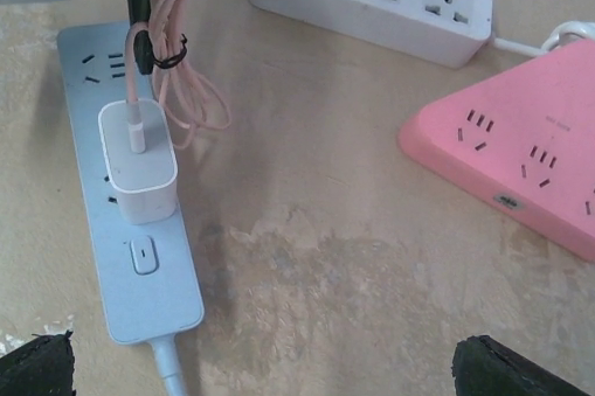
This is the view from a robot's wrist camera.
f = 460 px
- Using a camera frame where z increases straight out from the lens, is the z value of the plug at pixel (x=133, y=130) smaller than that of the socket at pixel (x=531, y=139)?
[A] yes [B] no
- A
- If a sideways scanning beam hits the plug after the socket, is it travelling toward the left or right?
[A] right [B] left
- B
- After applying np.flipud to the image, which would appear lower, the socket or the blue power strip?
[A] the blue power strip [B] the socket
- B
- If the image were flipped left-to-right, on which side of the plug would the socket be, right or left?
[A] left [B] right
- A
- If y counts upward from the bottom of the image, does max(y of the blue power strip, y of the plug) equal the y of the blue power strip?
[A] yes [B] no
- B
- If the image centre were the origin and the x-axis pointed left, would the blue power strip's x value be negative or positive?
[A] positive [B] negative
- A
